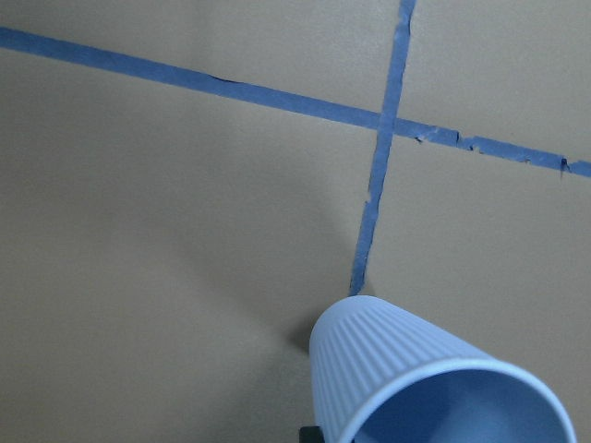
Estimate the real-world distance between the surface at 145,154 and the surface at 161,407. Use mm. Roughly is fine. Spell it out. one hundred thirty-eight millimetres
Camera distance of the surface at 174,110? Use mm. Roughly is fine. Spell it out. two hundred twenty-five millimetres
Is the camera more than 100 millimetres away from the surface at 569,20? (Y/N) Y
How far away does the surface at 566,93 sit from the point where this was shot? Use mm. Roughly is fine. Spell it out. two hundred seventy-three millimetres
Work out whether the surface at 161,407 or the surface at 565,322 is the more distant one. the surface at 565,322
Of the surface at 145,154 and the surface at 527,52, which lies nearer to the camera? the surface at 145,154
What's the distance between the surface at 527,52 and the surface at 569,20? Use mm. Roughly is fine. Spell it out. thirty-seven millimetres
